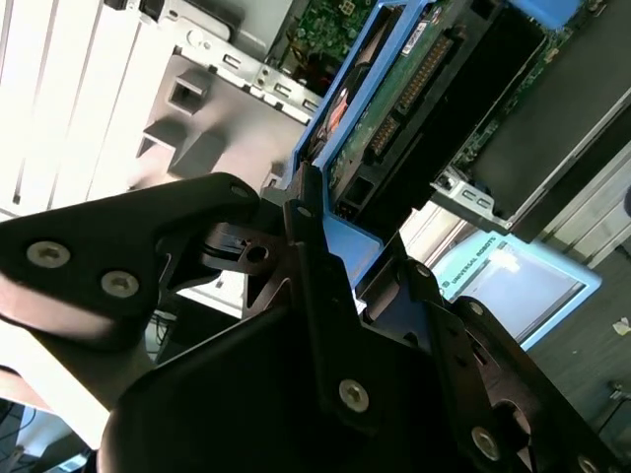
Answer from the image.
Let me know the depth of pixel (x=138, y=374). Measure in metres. Looks like 0.069 metres.
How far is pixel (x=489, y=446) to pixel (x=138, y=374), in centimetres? ~6.6 centimetres
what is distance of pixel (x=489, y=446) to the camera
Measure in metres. Around 0.072 metres.
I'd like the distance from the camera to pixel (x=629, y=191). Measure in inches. Its depth is about 19.4 inches.
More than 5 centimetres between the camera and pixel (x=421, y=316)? Yes.
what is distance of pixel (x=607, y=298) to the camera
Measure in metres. Close to 1.640 metres.
